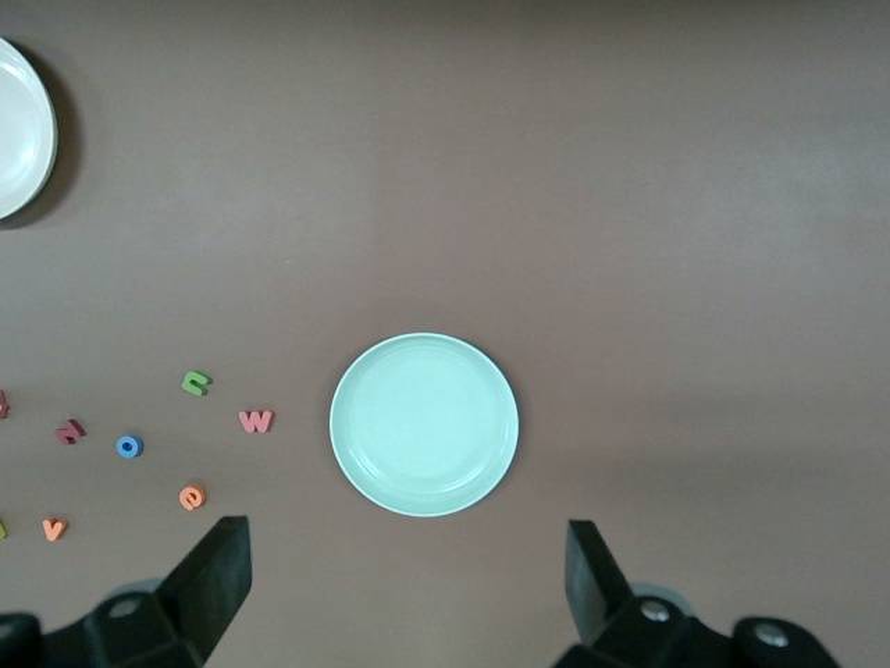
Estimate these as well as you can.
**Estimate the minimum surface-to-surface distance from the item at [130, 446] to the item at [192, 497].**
~6.4 cm.

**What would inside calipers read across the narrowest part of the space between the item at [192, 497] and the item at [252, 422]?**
~8.9 cm.

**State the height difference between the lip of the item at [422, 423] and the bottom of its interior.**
~1.8 cm.

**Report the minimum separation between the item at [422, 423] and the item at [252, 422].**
~7.1 cm.

